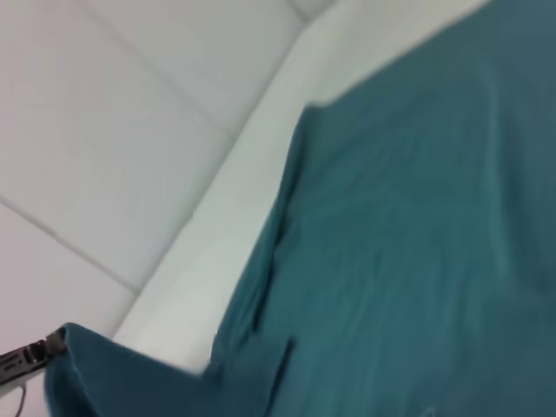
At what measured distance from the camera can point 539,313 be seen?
0.307 metres

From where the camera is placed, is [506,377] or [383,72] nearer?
[506,377]

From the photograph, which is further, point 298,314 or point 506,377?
point 298,314

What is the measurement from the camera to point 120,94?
3.356ft

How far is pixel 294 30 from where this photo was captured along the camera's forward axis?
129.5cm

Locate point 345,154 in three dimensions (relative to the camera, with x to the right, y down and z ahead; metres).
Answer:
(0.077, -0.070, 0.648)

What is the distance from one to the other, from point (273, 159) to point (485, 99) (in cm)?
43.2

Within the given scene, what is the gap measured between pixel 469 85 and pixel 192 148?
68.0cm

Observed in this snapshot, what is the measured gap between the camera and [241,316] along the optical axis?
1.836 ft

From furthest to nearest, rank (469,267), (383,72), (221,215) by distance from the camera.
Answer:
(221,215) → (383,72) → (469,267)

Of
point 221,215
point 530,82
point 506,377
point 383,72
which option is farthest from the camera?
point 221,215

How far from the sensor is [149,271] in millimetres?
1013

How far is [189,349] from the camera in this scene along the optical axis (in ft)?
2.188

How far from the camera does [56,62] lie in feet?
3.145

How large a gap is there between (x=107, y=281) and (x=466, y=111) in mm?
712

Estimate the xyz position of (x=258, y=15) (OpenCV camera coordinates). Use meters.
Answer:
(-0.057, -0.457, 1.236)

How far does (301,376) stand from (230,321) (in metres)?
0.157

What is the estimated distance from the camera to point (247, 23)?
121.6 cm

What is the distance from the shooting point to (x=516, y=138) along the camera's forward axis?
16.56 inches

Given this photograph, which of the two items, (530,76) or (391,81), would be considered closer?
(530,76)

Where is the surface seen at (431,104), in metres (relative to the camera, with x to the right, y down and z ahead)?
(0.159, -0.114, 0.567)

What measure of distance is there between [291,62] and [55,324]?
726 millimetres

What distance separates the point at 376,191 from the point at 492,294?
0.703 ft
